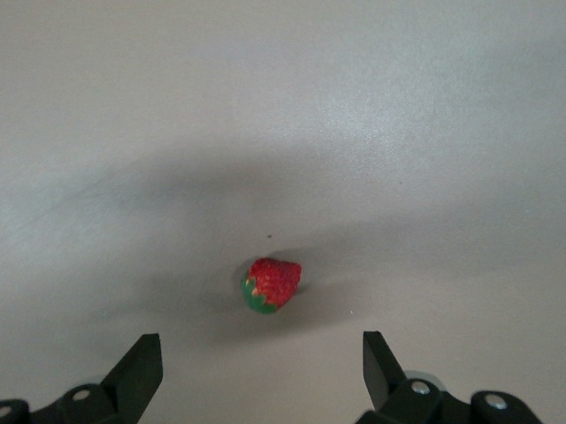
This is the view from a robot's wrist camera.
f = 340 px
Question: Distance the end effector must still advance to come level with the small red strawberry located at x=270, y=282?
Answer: 0.041 m

